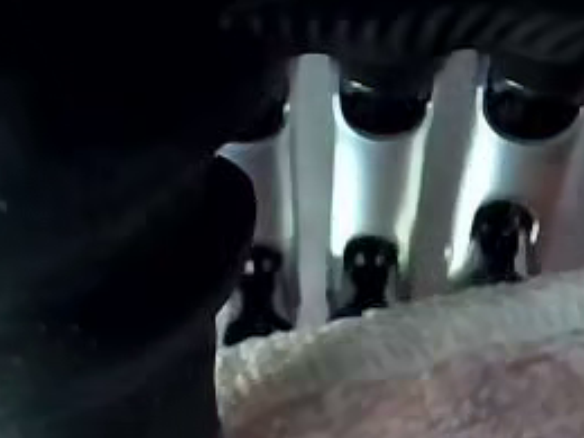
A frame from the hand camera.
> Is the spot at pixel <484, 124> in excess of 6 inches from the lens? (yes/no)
no
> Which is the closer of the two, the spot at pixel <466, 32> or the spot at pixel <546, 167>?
the spot at pixel <466, 32>
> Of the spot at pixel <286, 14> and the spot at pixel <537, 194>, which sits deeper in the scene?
the spot at pixel <537, 194>
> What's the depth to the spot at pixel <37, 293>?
2.3 inches
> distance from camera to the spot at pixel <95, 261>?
2.4 inches
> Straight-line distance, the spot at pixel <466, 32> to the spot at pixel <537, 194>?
1.4 inches
